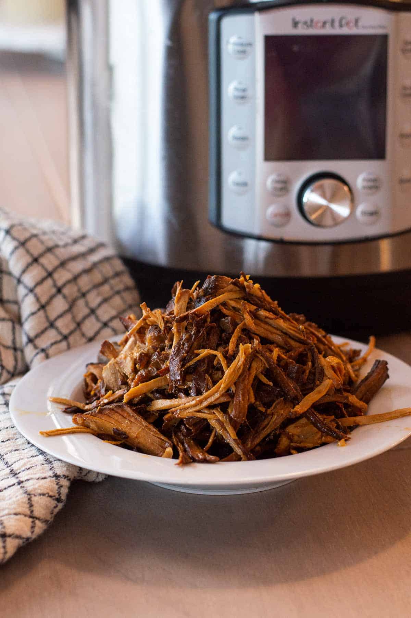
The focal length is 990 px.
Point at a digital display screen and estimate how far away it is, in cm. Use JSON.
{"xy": [325, 96], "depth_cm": 55.9}
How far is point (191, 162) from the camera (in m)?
0.586
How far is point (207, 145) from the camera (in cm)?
58.0
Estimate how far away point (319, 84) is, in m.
0.558
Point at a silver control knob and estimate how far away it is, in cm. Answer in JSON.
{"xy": [325, 200], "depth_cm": 56.5}
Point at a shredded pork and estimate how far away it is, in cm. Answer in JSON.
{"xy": [225, 379], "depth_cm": 44.8}
